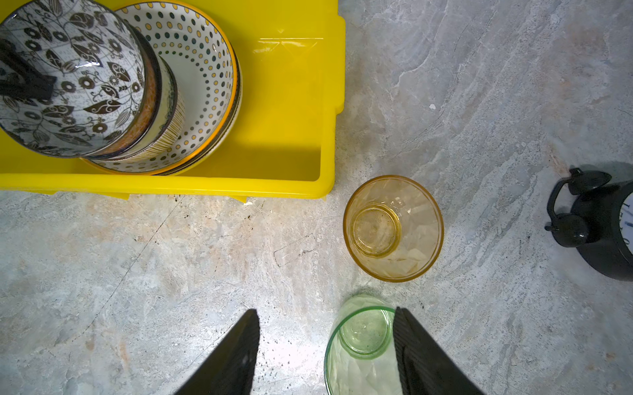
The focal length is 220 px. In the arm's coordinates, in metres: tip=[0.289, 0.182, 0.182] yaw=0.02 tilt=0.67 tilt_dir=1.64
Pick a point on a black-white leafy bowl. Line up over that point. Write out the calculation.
Black-white leafy bowl: at (75, 79)
Where the gripper would land: (329, 270)
Offset right in the picture ≈ -0.193 m
Offset up in the picture ≈ 0.147 m
Picture right, in the arm's axes = (cos(yaw), sin(yaw)) = (cos(0.02), sin(0.02)) = (1.000, 0.020)
Picture up, in the arm's axes = (-sin(yaw), cos(yaw)) = (-0.020, 1.000)
Move = offset right × picture right + offset up × picture up = -0.193 × (1.000, 0.020) + 0.147 × (-0.020, 1.000) = (-0.196, 0.143) m
New position = tip + move = (0.289, 0.182) + (-0.196, 0.143) = (0.093, 0.325) m
Length of the move = √((-0.196)² + 0.143²) = 0.243 m
Lined up before moving (within 0.02 m)? 0.243 ≥ 0.02, so no
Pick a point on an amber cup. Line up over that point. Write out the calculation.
Amber cup: at (394, 227)
Where the gripper would land: (329, 270)
Offset right in the picture ≈ 0.079 m
Offset up in the picture ≈ 0.047 m
Picture right, in the arm's axes = (cos(yaw), sin(yaw)) = (cos(0.02), sin(0.02)) = (1.000, 0.020)
Picture up, in the arm's axes = (-sin(yaw), cos(yaw)) = (-0.020, 1.000)
Move = offset right × picture right + offset up × picture up = 0.079 × (1.000, 0.020) + 0.047 × (-0.020, 1.000) = (0.078, 0.049) m
New position = tip + move = (0.289, 0.182) + (0.078, 0.049) = (0.367, 0.231) m
Length of the move = √(0.078² + 0.049²) = 0.092 m
Lined up before moving (within 0.02 m)? 0.092 ≥ 0.02, so no
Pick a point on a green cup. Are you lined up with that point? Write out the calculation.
Green cup: at (362, 335)
Where the gripper would land: (329, 270)
Offset right in the picture ≈ 0.038 m
Offset up in the picture ≈ -0.066 m
Picture right, in the arm's axes = (cos(yaw), sin(yaw)) = (cos(0.02), sin(0.02)) = (1.000, 0.020)
Picture up, in the arm's axes = (-sin(yaw), cos(yaw)) = (-0.020, 1.000)
Move = offset right × picture right + offset up × picture up = 0.038 × (1.000, 0.020) + (-0.066) × (-0.020, 1.000) = (0.039, -0.065) m
New position = tip + move = (0.289, 0.182) + (0.039, -0.065) = (0.328, 0.117) m
Length of the move = √(0.039² + (-0.065)²) = 0.076 m
Lined up (within 0.02 m)? 0.076 ≥ 0.02, so no
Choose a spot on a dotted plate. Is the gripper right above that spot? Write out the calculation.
Dotted plate: at (205, 68)
Where the gripper would land: (329, 270)
Offset right in the picture ≈ -0.154 m
Offset up in the picture ≈ 0.233 m
Picture right, in the arm's axes = (cos(yaw), sin(yaw)) = (cos(0.02), sin(0.02)) = (1.000, 0.020)
Picture up, in the arm's axes = (-sin(yaw), cos(yaw)) = (-0.020, 1.000)
Move = offset right × picture right + offset up × picture up = -0.154 × (1.000, 0.020) + 0.233 × (-0.020, 1.000) = (-0.159, 0.230) m
New position = tip + move = (0.289, 0.182) + (-0.159, 0.230) = (0.130, 0.412) m
Length of the move = √((-0.159)² + 0.230²) = 0.280 m
Lined up (within 0.02 m)? 0.280 ≥ 0.02, so no
